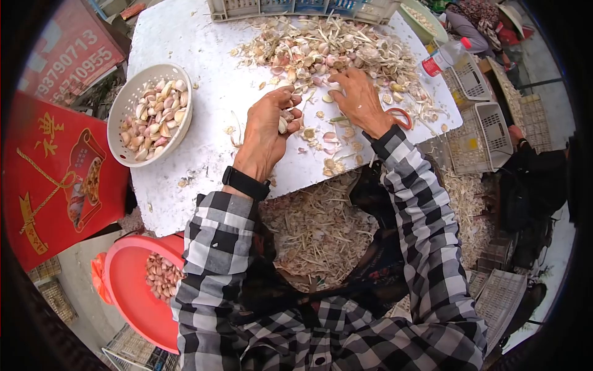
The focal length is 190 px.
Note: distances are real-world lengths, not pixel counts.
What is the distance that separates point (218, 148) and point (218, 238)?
0.665ft

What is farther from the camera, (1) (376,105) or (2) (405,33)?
(2) (405,33)

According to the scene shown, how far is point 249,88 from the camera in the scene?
0.35m

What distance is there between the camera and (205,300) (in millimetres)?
169

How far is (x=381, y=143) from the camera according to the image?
0.873 ft

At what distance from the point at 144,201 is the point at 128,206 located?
19.5 centimetres

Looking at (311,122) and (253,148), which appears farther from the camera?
(311,122)

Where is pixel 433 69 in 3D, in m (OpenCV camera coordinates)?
(0.404, -0.314, 0.359)

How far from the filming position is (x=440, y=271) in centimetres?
16.8

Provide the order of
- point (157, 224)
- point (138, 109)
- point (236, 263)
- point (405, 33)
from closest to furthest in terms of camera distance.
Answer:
point (236, 263) < point (138, 109) < point (157, 224) < point (405, 33)

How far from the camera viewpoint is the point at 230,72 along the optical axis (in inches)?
13.64

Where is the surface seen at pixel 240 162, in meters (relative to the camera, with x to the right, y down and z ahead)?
(-0.061, -0.020, 0.220)

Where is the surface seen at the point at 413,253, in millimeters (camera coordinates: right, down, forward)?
(196, 119, 244)

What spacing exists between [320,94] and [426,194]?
0.927ft

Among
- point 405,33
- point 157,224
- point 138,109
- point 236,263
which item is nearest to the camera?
point 236,263

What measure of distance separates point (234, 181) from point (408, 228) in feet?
0.91

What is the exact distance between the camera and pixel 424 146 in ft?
2.53

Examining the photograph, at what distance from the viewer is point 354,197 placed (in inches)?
24.42

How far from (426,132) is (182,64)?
642 mm

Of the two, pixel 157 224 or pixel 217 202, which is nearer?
pixel 217 202

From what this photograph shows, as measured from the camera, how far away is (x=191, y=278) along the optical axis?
0.586 feet

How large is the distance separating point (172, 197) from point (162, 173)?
53 millimetres

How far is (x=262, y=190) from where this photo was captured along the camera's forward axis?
0.774 feet
